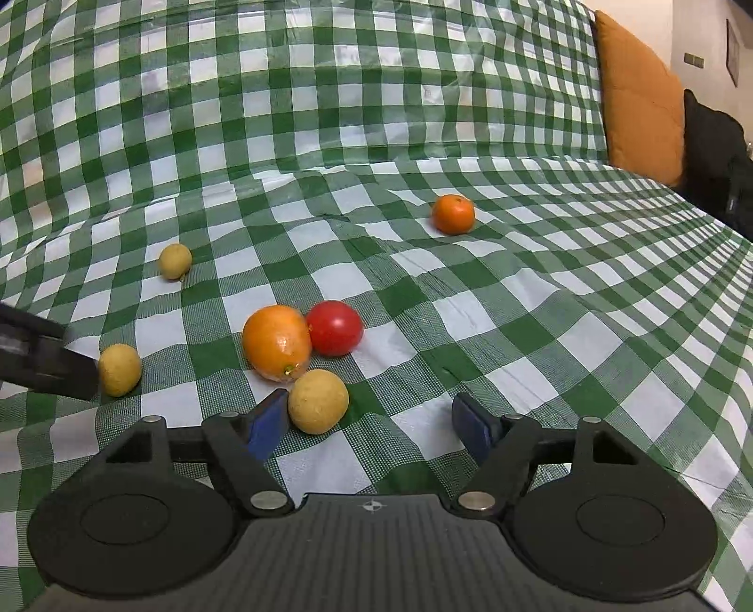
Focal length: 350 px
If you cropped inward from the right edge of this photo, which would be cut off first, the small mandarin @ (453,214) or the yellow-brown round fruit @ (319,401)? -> the small mandarin
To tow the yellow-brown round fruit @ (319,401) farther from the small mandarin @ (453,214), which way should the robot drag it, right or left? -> left
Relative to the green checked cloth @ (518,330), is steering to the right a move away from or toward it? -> toward
